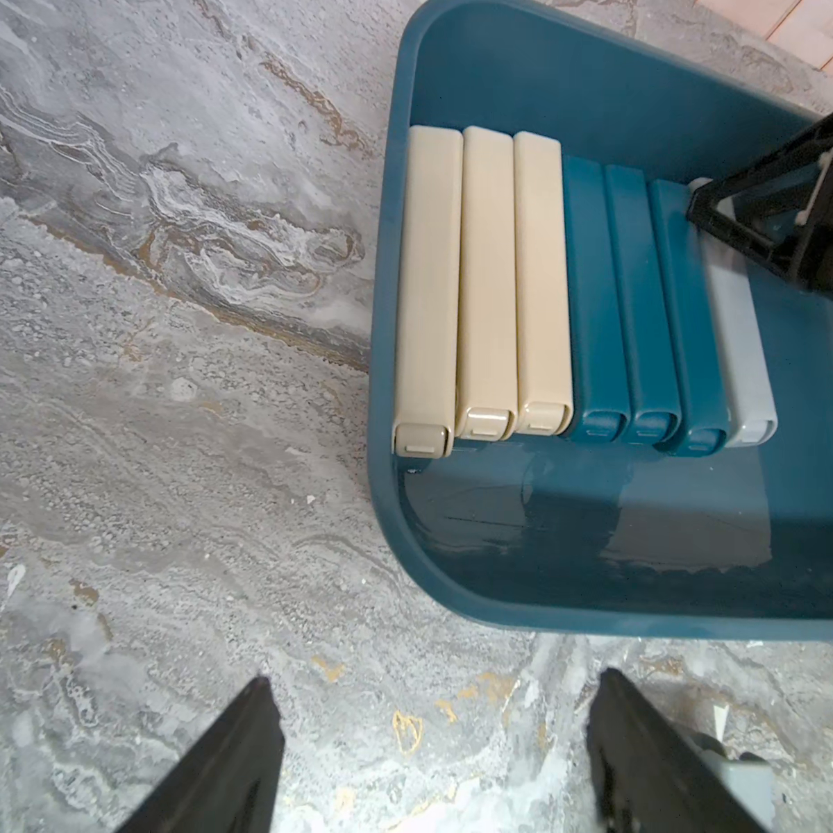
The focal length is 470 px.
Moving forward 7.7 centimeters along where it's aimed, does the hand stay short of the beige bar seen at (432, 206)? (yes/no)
Yes
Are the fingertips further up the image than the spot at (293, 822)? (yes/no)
Yes.
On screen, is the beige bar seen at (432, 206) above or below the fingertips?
In the photo, the beige bar seen at (432, 206) is above the fingertips.
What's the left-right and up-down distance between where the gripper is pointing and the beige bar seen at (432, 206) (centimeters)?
The offset is 0.3 centimeters left and 7.5 centimeters up.
